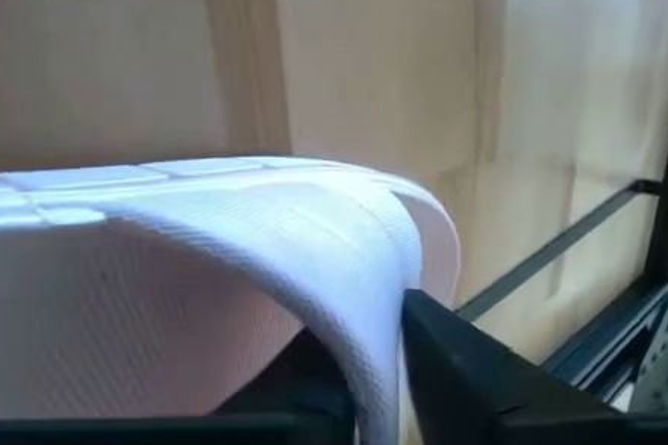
From the wrist cam's point of view, where is the pink slide relative to the gripper's aim, horizontally and vertically (millimeters)? Answer in JSON. Use signs: + is right and up.

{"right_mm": -64, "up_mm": 7}

